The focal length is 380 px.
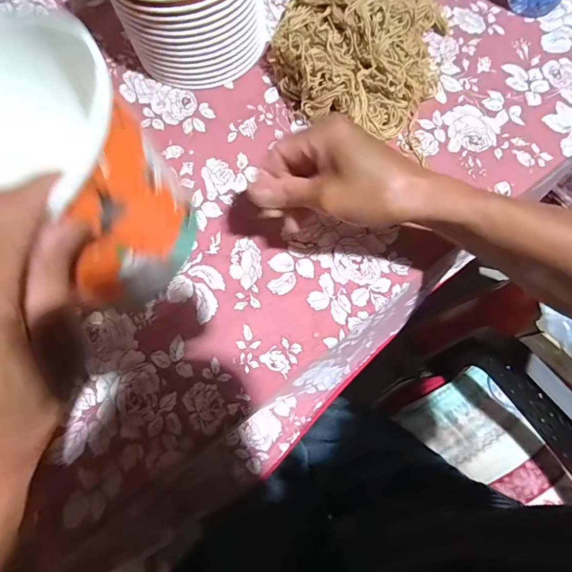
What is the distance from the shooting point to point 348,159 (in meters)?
0.264

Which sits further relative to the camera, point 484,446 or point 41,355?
point 484,446

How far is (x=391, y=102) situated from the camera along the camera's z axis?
1.360ft

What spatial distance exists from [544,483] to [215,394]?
492 mm

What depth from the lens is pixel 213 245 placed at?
40.1 cm

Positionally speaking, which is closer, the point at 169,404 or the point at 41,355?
the point at 41,355

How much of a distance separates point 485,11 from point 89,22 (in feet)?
1.725

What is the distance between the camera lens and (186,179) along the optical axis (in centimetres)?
42.5

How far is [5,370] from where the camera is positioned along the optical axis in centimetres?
15.1

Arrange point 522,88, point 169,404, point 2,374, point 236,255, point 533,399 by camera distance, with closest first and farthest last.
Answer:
point 2,374
point 169,404
point 236,255
point 522,88
point 533,399

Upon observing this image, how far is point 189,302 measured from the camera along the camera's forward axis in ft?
1.259

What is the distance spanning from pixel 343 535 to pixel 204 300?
0.304 meters

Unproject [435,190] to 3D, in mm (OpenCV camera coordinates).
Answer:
(105, -67, 262)

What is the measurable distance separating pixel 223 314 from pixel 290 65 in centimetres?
29.0

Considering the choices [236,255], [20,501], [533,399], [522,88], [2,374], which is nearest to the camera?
[2,374]

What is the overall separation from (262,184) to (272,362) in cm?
16.5

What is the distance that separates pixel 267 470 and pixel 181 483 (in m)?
0.097

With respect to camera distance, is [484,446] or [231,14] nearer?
[231,14]

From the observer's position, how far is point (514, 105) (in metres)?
0.430

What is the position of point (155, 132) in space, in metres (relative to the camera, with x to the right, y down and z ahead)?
(-0.155, -0.183, 0.450)

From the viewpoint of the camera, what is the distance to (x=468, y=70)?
451mm

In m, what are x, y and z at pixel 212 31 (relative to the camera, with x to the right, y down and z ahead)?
(-0.083, -0.286, 0.422)

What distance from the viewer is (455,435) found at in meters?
0.583
